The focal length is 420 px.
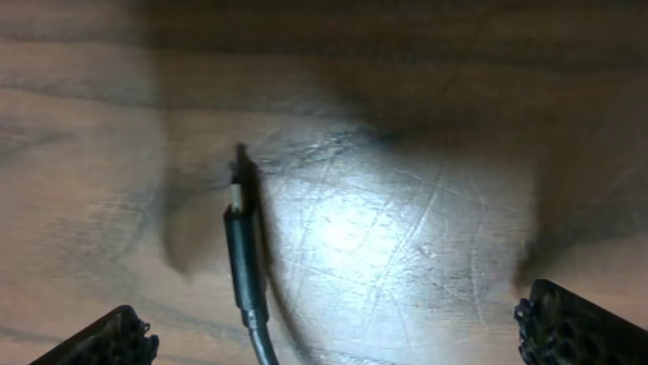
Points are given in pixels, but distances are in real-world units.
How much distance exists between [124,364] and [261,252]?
0.036 m

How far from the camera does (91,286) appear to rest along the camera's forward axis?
0.374ft

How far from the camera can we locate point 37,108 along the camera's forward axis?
0.291 feet

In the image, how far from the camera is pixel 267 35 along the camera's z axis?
77mm

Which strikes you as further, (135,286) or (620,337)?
(135,286)

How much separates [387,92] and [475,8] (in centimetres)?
2.1

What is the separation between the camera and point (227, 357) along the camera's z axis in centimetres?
12.4

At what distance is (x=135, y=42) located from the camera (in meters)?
0.080

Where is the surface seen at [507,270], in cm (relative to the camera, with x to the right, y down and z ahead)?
(4.3, 2.1, 9.9)

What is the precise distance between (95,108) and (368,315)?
0.269 feet

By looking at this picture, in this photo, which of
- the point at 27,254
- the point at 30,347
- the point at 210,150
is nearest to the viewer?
the point at 210,150

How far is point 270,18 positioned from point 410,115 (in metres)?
0.033

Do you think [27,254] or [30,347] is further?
[30,347]

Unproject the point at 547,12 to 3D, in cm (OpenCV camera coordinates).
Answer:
(3.9, -2.9, 7.1)

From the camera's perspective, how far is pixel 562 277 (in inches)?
3.88

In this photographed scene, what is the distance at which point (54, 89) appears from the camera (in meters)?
0.086

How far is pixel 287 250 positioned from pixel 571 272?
6.7 cm

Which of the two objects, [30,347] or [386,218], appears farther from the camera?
[30,347]

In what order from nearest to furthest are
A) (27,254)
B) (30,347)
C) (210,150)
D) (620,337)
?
1. (620,337)
2. (210,150)
3. (27,254)
4. (30,347)

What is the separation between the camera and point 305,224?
9.7cm

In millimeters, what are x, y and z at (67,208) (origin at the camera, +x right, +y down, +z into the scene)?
(-64, 6, 101)

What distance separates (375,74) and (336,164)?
21 mm

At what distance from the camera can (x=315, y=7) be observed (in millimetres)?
74
